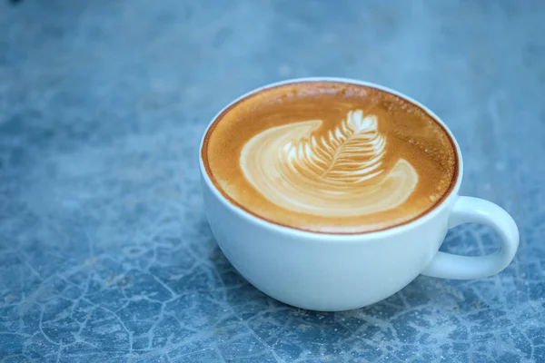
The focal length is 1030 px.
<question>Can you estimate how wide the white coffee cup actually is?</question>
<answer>approximately 110 mm</answer>
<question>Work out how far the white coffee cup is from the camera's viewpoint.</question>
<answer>approximately 372 mm</answer>
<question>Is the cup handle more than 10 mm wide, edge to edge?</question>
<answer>yes</answer>
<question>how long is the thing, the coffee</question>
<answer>approximately 102 mm</answer>
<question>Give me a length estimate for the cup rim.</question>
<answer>approximately 95 mm</answer>
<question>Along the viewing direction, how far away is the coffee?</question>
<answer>approximately 418 mm</answer>
